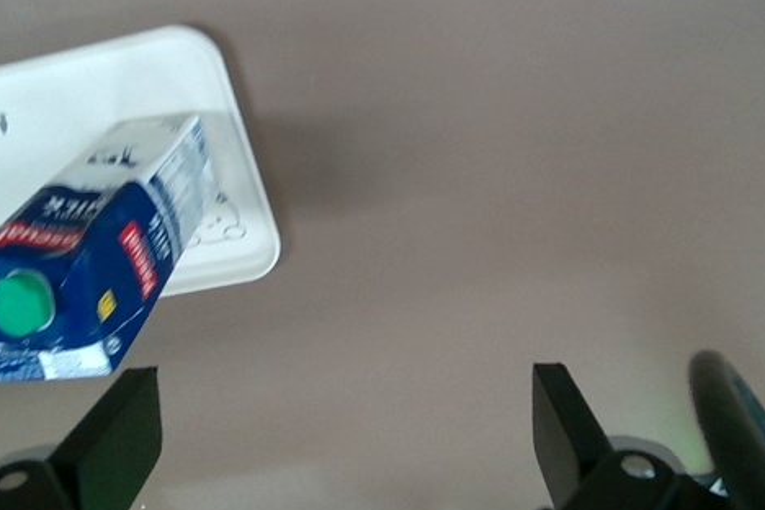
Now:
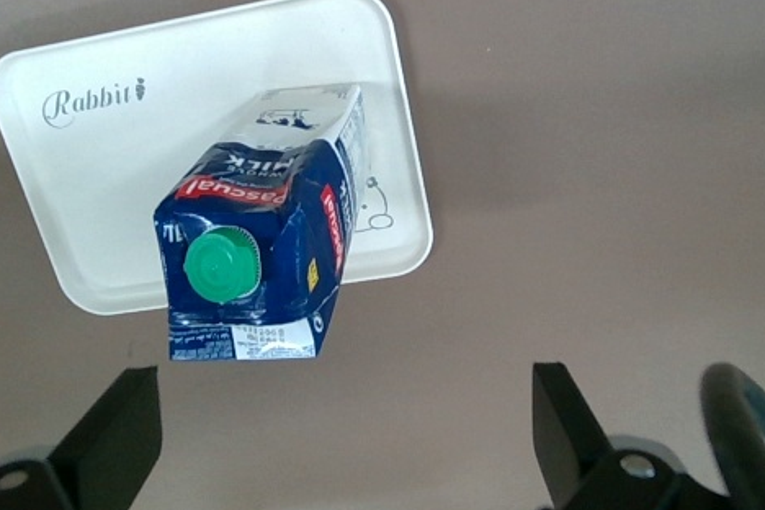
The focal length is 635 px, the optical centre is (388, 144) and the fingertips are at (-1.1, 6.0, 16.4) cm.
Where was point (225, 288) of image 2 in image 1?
[23, 324]
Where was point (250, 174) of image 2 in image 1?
[64, 216]
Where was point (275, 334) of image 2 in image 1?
[73, 357]
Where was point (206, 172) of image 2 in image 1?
[22, 218]
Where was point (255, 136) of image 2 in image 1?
[81, 177]
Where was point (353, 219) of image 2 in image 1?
[177, 242]
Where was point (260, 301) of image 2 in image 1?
[56, 331]
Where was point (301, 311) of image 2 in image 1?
[94, 337]
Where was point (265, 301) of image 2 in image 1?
[61, 331]
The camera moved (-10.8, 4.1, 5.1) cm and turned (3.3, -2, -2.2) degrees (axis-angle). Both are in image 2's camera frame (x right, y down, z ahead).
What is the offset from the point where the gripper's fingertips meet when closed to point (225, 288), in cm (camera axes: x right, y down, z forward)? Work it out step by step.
Match in image 1: (23, 324)
Lens distortion: small
With the camera's turn undone = (23, 324) rotated by (-3.3, 2, 2.2) degrees = (39, 346)
Parallax in x = 39 - 225 = -186 px
Pixels from centre = 39 - 388 = -349 px
Depth = (focal length * move right - pixels from centre * move ahead) / parallax = (635 * (-10.8) - (-349) * 5.1) / (-186) = (-6858 - (-1779.9)) / (-186) = -5078.1 / (-186) = 27.3 cm
Right of the camera = (x - centre x) * depth / focal length = (225 - 388) * 27.3 / 635 = -7.0 cm
Down from the camera = (y - centre y) * depth / focal length = (288 - 144) * 27.3 / 635 = 6.2 cm
Offset = (right, down, depth) - fingertips = (-7.0, 6.2, 27.3) - (-1.1, 6.0, 16.4) = (-5.9, 0.2, 10.9) cm
Between the fingers? no
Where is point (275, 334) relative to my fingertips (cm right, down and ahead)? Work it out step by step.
Match in image 1: (73, 357)
Lens distortion: small
With the camera's turn undone = (73, 357) rotated by (-3.3, 2, 2.2) degrees = (85, 383)
Parallax in x = 85 - 275 = -190 px
Pixels from centre = 85 - 388 = -303 px
Depth = (focal length * move right - pixels from centre * move ahead) / parallax = (635 * (-10.8) - (-303) * 5.1) / (-190) = (-6858 - (-1545.3)) / (-190) = -5312.7 / (-190) = 28.0 cm
Right of the camera = (x - centre x) * depth / focal length = (275 - 388) * 28.0 / 635 = -5.0 cm
Down from the camera = (y - centre y) * depth / focal length = (334 - 144) * 28.0 / 635 = 8.4 cm
Offset = (right, down, depth) - fingertips = (-5.0, 8.4, 28.0) - (-1.1, 6.0, 16.4) = (-3.9, 2.4, 11.6) cm
Between the fingers? no
